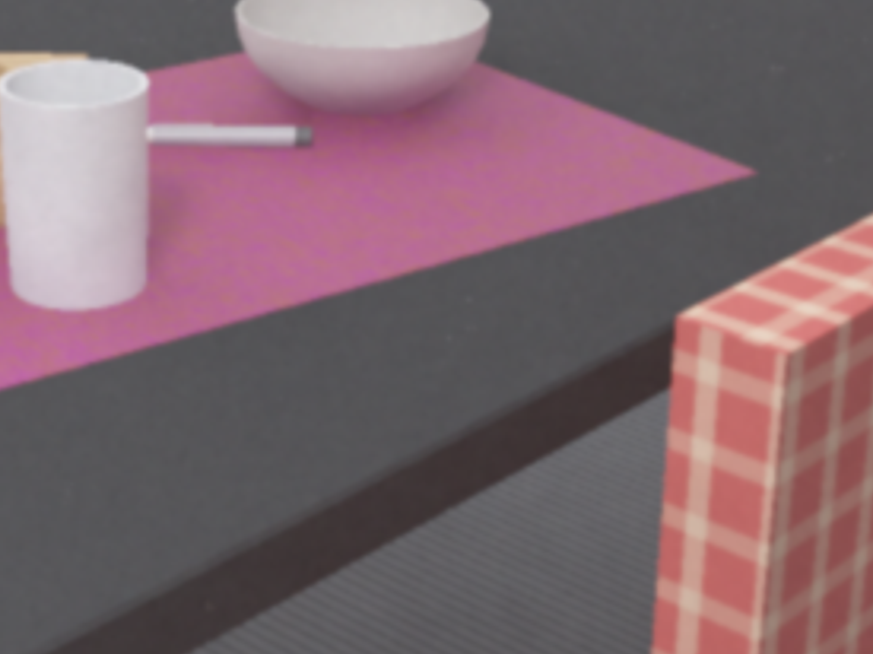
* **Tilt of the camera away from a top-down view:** 65 degrees
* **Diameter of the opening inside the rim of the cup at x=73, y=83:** 0.052 m
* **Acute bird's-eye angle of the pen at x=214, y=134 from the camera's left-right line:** 2 degrees
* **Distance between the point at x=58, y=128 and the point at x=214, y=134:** 0.199 m
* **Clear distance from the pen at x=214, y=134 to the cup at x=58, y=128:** 0.128 m
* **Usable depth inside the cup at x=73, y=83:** 0.074 m
